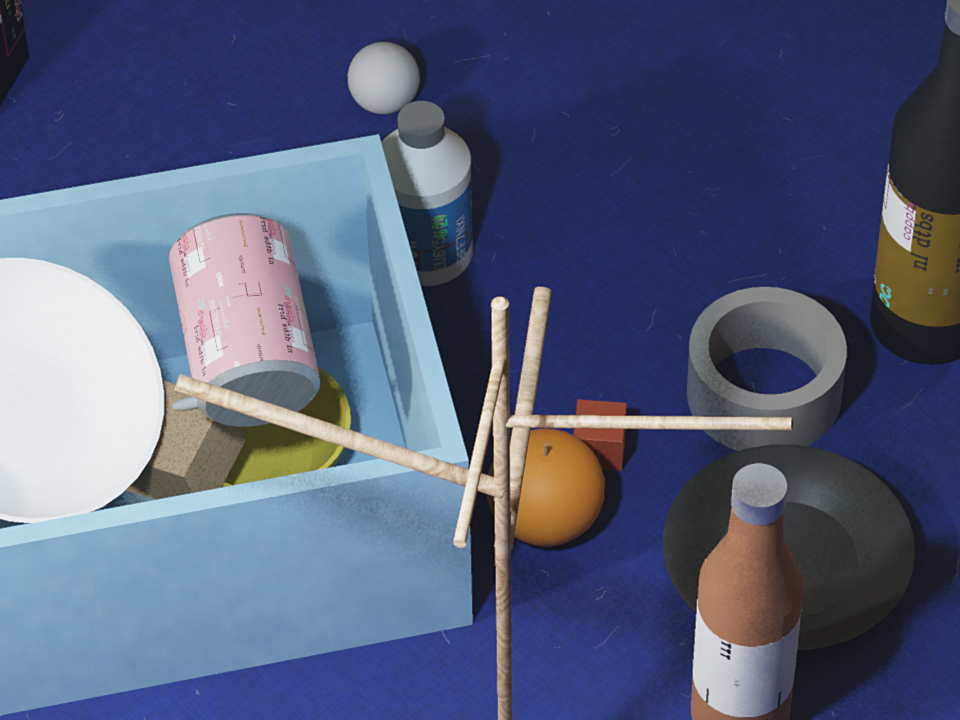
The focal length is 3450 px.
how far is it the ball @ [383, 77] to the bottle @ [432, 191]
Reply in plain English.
Approximately 0.16 m.
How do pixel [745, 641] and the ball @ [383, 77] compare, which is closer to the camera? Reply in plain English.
Pixel [745, 641] is closer.
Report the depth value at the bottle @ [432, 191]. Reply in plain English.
Roughly 2.23 m.
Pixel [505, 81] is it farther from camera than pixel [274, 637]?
Yes.
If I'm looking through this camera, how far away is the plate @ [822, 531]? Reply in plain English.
Approximately 2.17 m.
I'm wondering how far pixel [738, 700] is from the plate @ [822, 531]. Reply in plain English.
I get 0.18 m.
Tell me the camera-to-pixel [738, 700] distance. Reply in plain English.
I'd estimate 2.03 m.
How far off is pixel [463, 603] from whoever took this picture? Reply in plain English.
It's roughly 2.11 m from the lens.
